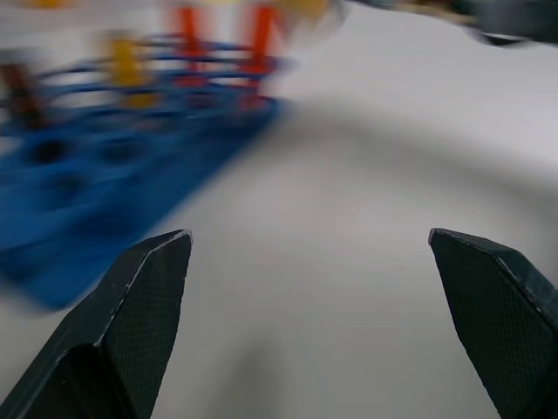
Seen from the camera, the spot at pixel (528, 333) lies at a depth of 0.062 m.
From the lens, the spot at pixel (258, 140) is about 0.285 m away.
The spot at pixel (106, 287) sits 0.066 m from the camera.
Weighing the spot at pixel (474, 284) against the spot at pixel (286, 364) for camera distance, the nearer is the spot at pixel (474, 284).
